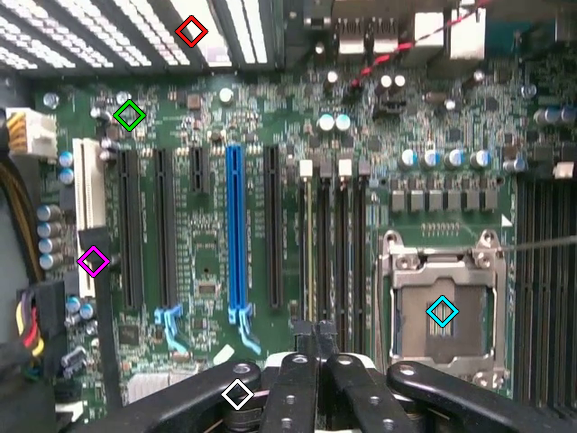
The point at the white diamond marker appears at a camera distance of 3.6 inches.
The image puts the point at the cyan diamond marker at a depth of 8.0 inches.
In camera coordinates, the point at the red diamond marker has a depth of 6.0 inches.
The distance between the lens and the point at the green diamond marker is 8.0 inches.
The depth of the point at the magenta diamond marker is 7.2 inches.
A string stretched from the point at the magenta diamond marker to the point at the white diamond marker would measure 5.1 inches.
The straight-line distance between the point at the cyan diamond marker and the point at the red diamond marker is 7.7 inches.
